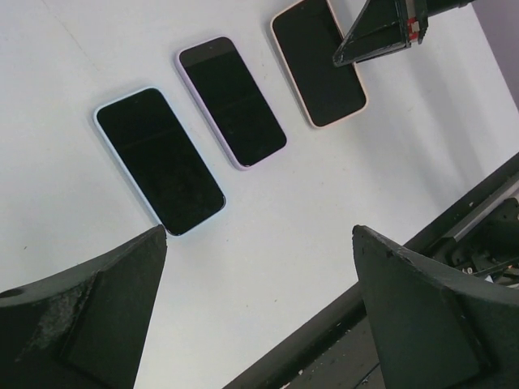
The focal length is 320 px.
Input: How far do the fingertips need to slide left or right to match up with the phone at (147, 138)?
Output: 0.113 m left.
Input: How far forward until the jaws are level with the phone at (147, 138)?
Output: 0.165 m.
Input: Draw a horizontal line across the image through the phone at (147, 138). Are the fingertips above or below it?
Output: Below.
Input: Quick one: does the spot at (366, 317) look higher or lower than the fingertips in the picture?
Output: Lower.
